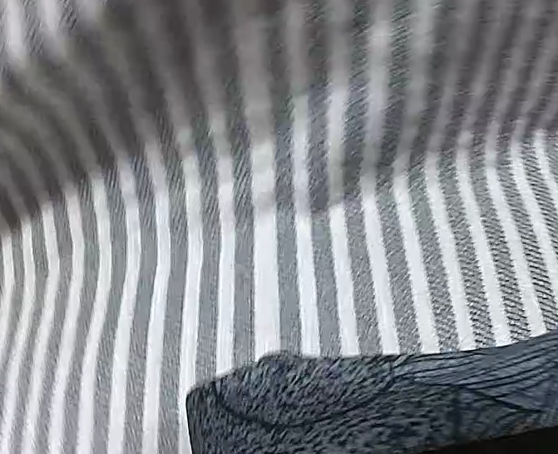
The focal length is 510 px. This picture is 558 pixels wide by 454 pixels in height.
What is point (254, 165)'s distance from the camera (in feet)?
0.673

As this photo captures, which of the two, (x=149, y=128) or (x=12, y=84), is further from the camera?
(x=149, y=128)

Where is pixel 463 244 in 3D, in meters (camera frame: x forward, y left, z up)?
(0.187, -0.069, -0.005)

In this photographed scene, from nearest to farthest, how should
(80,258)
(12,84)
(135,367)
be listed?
(12,84)
(135,367)
(80,258)

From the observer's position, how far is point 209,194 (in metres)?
0.209

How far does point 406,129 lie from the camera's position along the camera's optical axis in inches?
7.79

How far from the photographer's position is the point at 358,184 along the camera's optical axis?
207mm

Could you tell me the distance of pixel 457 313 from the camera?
0.170 meters

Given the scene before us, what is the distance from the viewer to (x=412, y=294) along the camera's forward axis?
177 millimetres

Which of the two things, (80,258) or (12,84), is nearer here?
(12,84)

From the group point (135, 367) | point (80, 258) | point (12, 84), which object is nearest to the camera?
point (12, 84)

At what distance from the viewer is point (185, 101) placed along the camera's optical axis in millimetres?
188

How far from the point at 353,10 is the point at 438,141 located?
0.235 ft

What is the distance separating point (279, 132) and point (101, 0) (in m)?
0.085

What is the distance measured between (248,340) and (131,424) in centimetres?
5.2

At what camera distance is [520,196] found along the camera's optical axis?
19.6 cm

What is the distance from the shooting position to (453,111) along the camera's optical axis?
19.7cm

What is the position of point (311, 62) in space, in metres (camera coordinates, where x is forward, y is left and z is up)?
(0.178, -0.010, 0.059)

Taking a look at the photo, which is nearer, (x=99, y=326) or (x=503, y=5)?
(x=503, y=5)

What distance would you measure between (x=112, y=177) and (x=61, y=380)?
0.084 meters

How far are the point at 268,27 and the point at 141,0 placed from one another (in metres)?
0.043

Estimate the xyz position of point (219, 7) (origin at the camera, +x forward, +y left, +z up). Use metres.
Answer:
(0.158, 0.021, 0.073)

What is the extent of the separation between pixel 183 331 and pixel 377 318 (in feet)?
0.232
